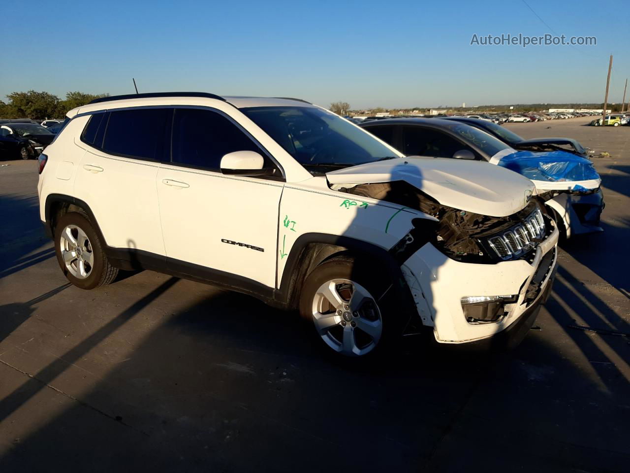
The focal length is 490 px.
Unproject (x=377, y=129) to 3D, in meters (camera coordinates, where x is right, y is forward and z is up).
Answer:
(0.95, 7.37, 1.62)

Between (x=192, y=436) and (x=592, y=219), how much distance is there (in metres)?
5.62

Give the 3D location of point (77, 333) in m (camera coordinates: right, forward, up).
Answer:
(-2.02, 4.11, -0.82)

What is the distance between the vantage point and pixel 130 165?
437 centimetres

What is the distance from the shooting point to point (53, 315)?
4.47 meters

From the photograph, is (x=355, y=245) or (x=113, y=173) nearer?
(x=355, y=245)

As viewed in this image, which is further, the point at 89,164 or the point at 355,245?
the point at 89,164

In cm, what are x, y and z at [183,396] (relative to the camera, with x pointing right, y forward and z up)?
(-87, 321, -106)

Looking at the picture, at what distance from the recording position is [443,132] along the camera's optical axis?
22.7 ft

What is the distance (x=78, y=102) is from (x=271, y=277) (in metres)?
57.0

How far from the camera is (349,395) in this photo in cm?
317

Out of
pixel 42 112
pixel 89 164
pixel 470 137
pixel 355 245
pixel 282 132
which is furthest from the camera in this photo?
pixel 42 112

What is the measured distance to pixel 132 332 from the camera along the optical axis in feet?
13.5

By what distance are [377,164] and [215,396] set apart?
79.8 inches

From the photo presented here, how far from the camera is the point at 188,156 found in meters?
4.08

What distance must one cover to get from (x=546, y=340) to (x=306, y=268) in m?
2.03

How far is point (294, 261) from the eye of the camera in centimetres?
348

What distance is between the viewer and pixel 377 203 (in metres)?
3.16

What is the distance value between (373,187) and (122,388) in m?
2.20

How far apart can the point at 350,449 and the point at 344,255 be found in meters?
1.23

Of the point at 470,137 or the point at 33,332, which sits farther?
the point at 470,137

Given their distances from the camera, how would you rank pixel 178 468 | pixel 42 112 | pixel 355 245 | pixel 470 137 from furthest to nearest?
1. pixel 42 112
2. pixel 470 137
3. pixel 355 245
4. pixel 178 468

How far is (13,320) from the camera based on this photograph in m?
4.39
